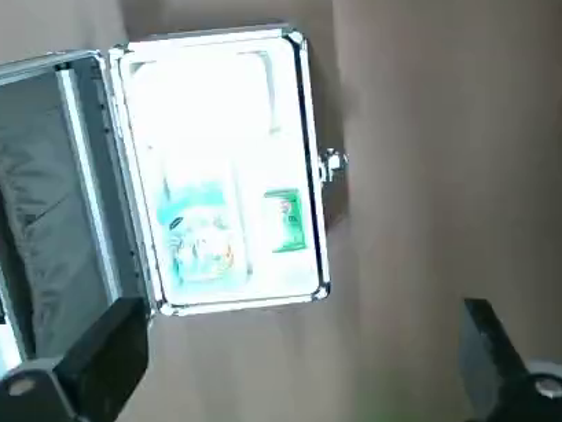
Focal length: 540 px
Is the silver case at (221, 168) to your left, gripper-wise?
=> Yep
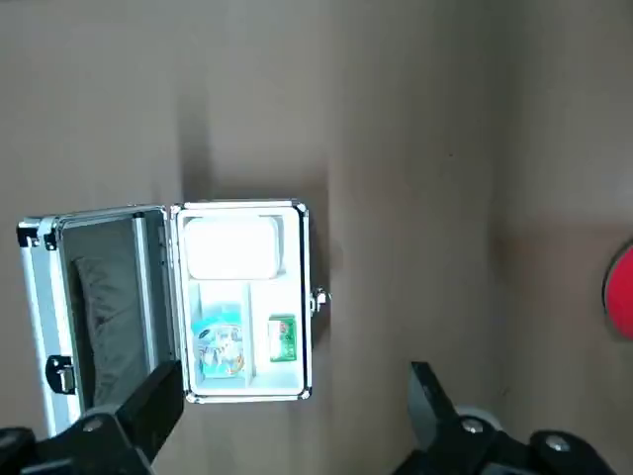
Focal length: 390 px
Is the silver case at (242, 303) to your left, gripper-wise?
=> Yep
